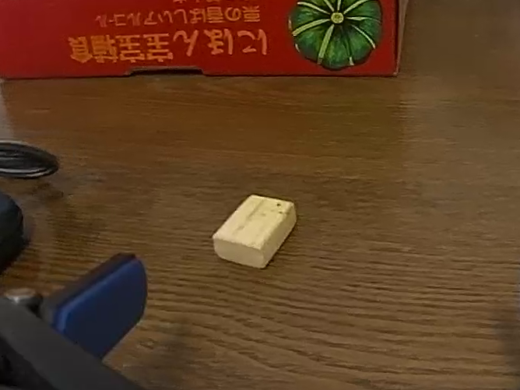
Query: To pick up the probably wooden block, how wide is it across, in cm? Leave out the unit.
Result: 3.2
